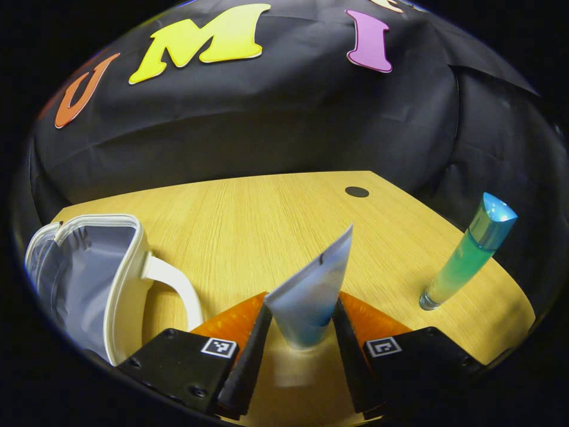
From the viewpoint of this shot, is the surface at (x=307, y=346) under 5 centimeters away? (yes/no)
no
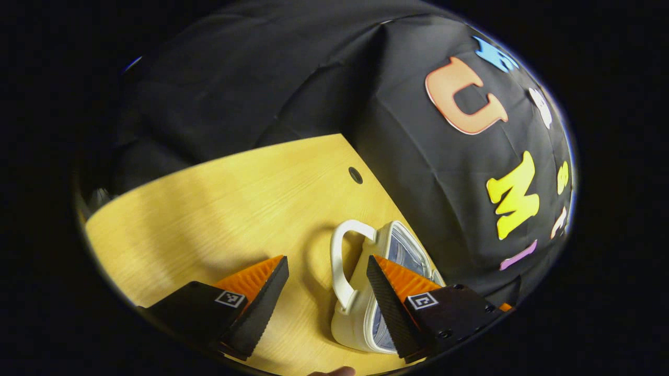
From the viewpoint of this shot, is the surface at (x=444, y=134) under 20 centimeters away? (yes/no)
no
